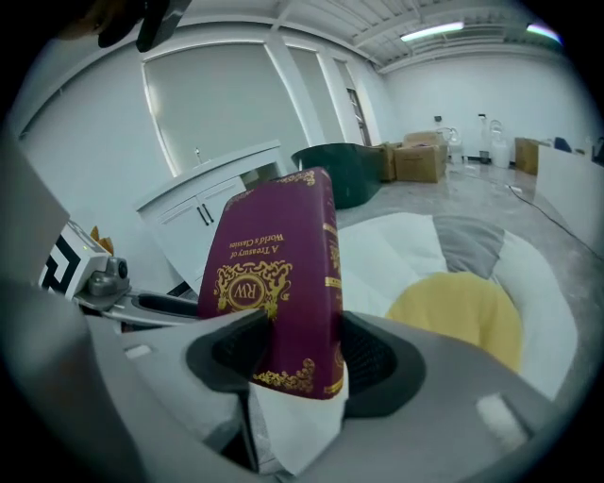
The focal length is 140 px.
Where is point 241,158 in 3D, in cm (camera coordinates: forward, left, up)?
(77.1, 38.2, 53.1)

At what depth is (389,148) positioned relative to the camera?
147.7 cm

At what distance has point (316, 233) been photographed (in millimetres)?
105

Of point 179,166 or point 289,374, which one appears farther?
point 179,166

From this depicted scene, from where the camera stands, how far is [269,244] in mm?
113

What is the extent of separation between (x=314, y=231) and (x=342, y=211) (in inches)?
54.25

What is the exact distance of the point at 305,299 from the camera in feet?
0.307

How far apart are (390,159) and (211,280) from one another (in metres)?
2.193

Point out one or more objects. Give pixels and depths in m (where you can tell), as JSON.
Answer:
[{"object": "book", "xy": [278, 274], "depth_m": 0.104}, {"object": "grey cushion", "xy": [466, 240]}]

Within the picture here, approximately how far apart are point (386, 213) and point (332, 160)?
2.032 feet

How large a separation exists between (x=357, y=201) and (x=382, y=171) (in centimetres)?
83.0

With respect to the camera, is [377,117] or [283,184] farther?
[377,117]

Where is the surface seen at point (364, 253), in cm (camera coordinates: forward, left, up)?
(46.1, -20.9, -3.3)

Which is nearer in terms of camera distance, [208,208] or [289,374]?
[289,374]

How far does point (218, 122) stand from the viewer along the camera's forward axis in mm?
1021

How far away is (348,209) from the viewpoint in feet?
4.535

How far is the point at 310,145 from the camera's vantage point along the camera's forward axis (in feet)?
5.122

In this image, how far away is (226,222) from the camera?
139 millimetres
